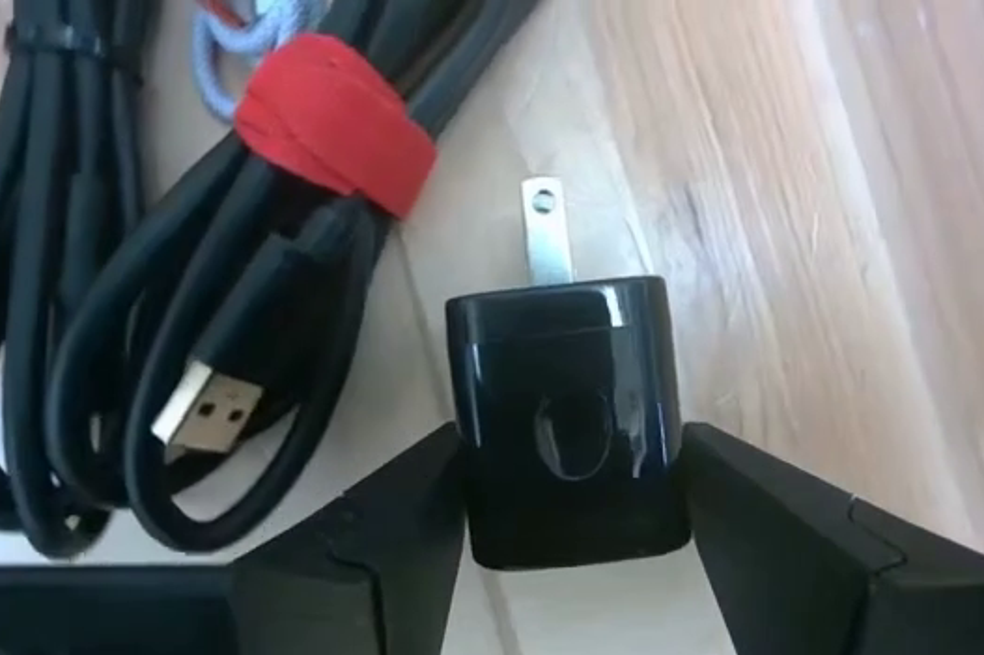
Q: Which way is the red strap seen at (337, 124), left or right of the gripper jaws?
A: left
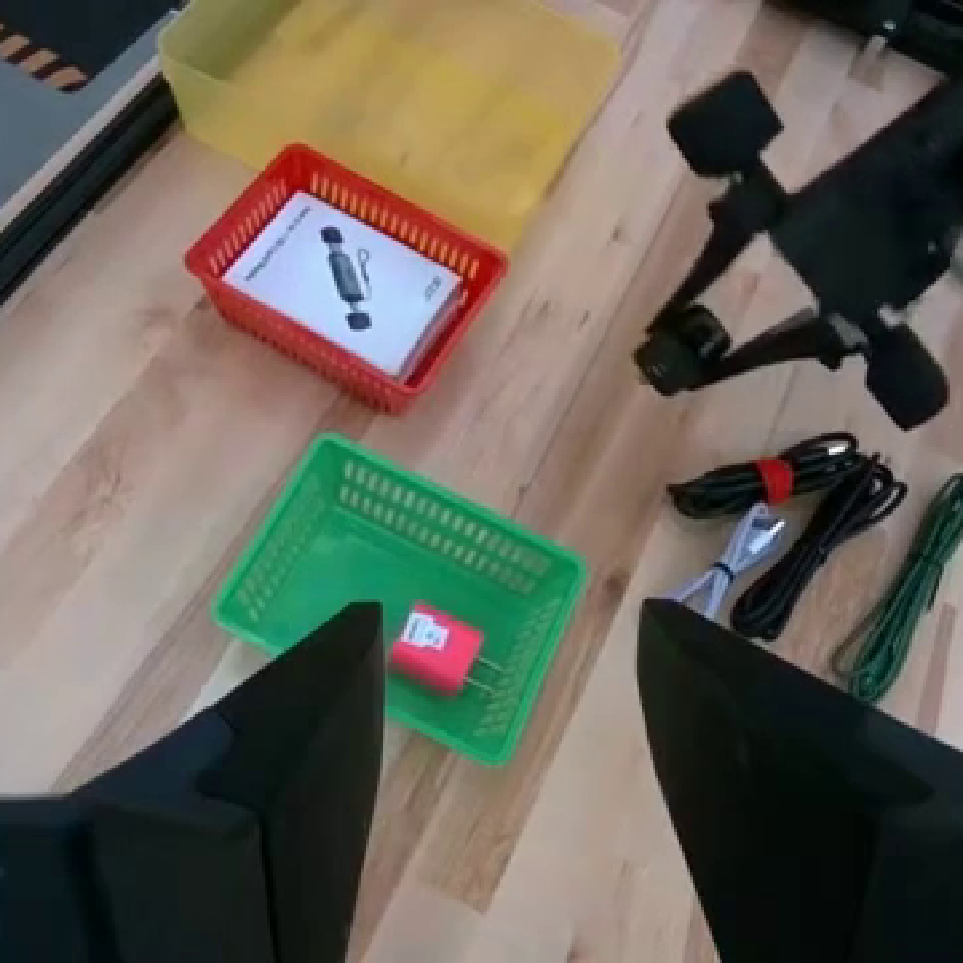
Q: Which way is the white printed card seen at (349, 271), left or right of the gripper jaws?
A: left
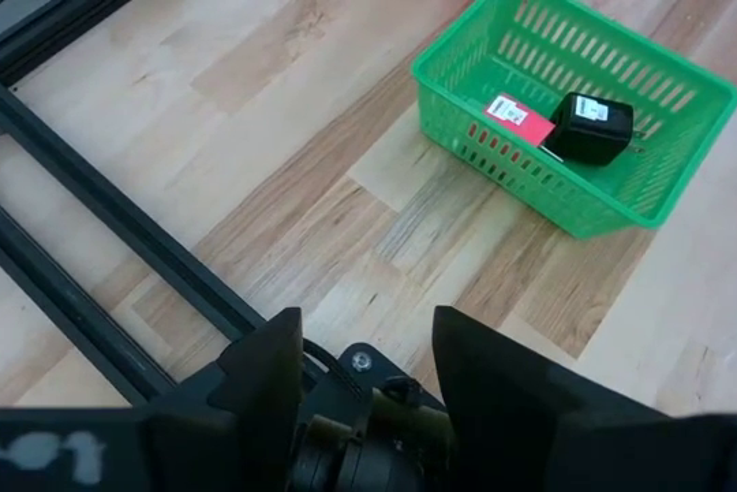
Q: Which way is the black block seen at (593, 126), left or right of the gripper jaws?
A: right
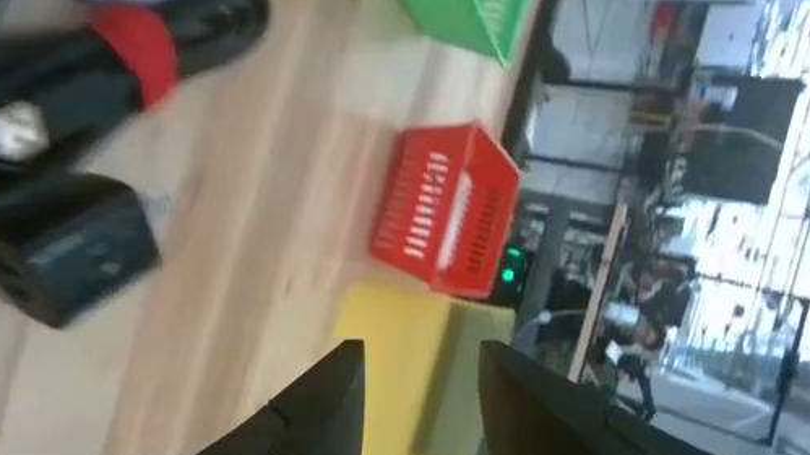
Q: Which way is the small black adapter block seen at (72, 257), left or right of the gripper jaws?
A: left
